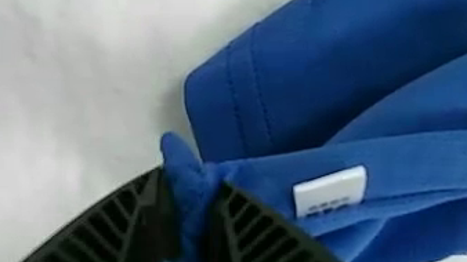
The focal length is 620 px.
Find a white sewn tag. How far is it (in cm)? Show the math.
Position in the image: (329, 190)
Endpoints: (295, 201), (367, 182)
Apparent size = sqrt((367 - 295)^2 + (201 - 182)^2) = 74 px
True size ≈ 1.7 cm
Depth = focal length * true size / apparent size = 620 * 1.7 / 74 = 14.2 cm
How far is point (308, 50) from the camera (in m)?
0.16
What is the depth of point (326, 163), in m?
0.14
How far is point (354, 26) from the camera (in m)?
0.16
